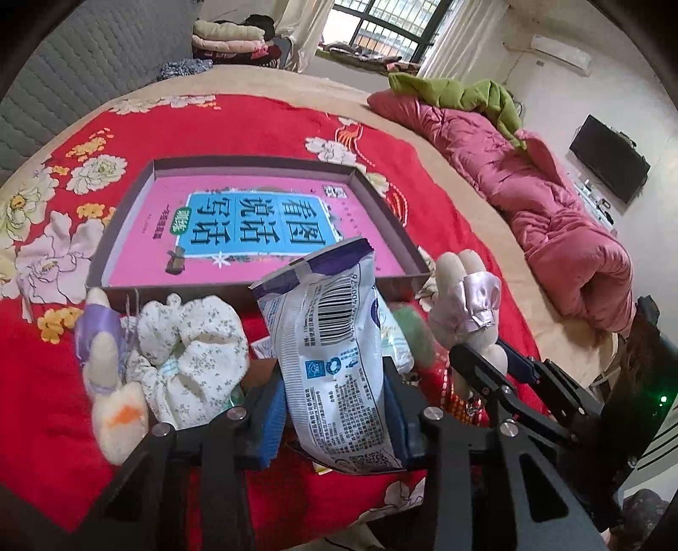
Prompt: Which lies at a shorter distance from the camera: the surface at (425, 175) or the surface at (305, 387)?
Response: The surface at (305, 387) is nearer the lens.

Prompt: Which lies at a shorter distance from the camera: the surface at (253, 513) or the surface at (434, 191)?
Response: The surface at (253, 513) is nearer the lens.

Prompt: Which lies at a shorter distance from the camera: the surface at (544, 289) or the surface at (321, 382)?
Response: The surface at (321, 382) is nearer the lens.

Prompt: Find the distance between the surface at (333, 156) and the camera. Give it in cm.
Response: Roughly 43.4 centimetres from the viewpoint.

Prompt: How far do you reckon the surface at (253, 513) is from the surface at (333, 156)? Give it in cm.
Response: I'd say 51.2 centimetres.

